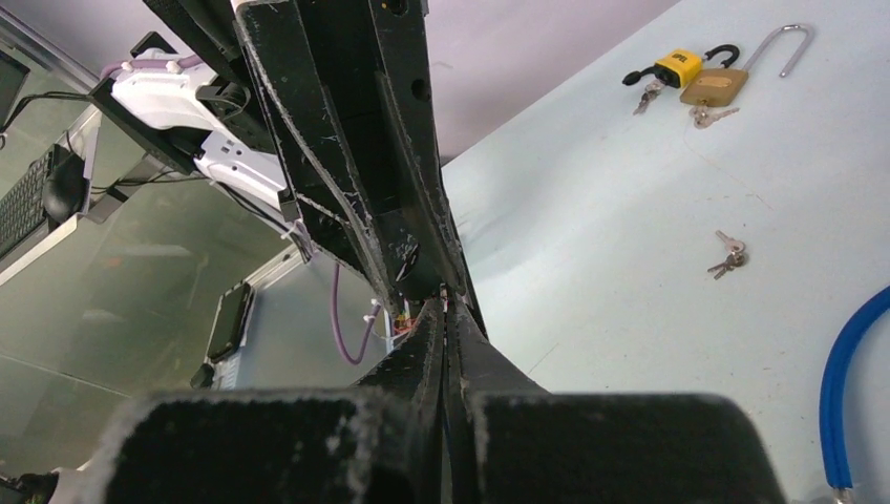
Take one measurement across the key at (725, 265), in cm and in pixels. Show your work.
True size: about 3.0 cm
Endpoints: (713, 272), (744, 255)
Size in pixels = sqrt((744 - 713)^2 + (272 - 255)^2) = 35 px
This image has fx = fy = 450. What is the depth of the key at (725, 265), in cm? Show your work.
Depth = focal length * true size / size in pixels = 450 * 3.0 / 35 = 38.6 cm
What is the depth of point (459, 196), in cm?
71.3
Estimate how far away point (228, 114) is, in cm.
30.4
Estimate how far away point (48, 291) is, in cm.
177.2
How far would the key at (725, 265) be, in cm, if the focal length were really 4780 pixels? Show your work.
Depth = focal length * true size / size in pixels = 4780 * 3.0 / 35 = 409.7 cm
